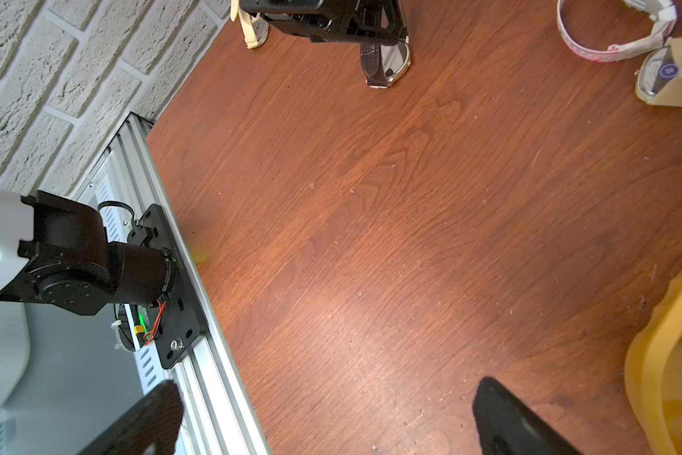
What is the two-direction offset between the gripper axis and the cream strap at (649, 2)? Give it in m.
You'd move 0.191 m right and 0.122 m up.
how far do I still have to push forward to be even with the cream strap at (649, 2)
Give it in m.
Around 0.158 m forward.
